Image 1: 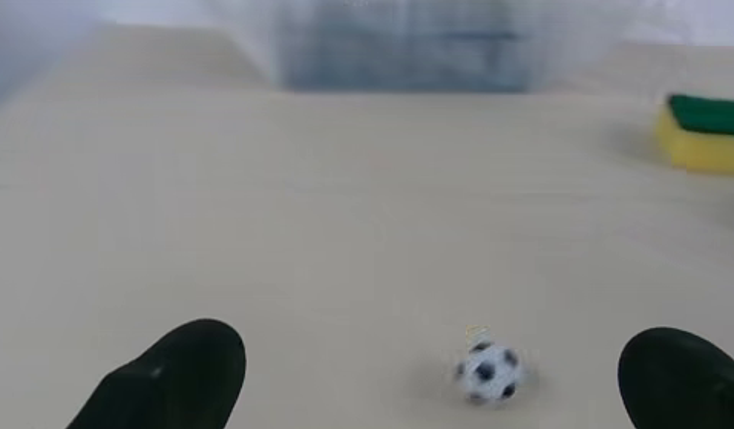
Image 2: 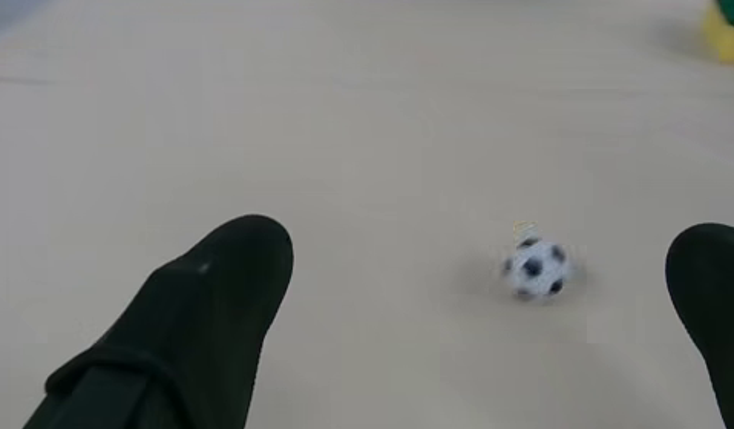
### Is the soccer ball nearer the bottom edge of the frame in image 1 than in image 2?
Yes.

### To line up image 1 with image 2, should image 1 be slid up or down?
Up.

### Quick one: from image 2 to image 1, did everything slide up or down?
Down.

